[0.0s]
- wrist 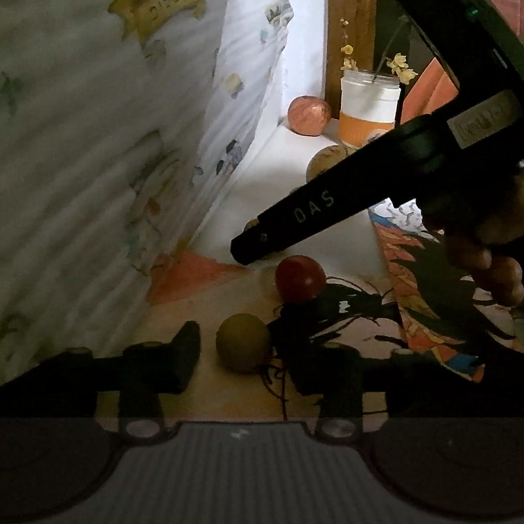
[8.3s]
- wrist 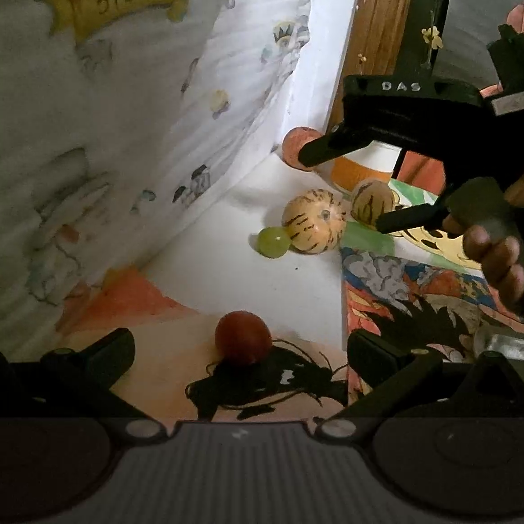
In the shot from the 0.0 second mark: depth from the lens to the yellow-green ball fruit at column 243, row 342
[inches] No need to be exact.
about 6 in

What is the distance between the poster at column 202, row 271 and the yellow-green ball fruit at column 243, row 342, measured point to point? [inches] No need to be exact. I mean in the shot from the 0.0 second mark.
about 3 in

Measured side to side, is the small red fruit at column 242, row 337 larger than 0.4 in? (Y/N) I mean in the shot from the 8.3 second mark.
Y

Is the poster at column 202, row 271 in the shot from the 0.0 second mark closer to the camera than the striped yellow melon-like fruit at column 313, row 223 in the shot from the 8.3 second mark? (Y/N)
Y

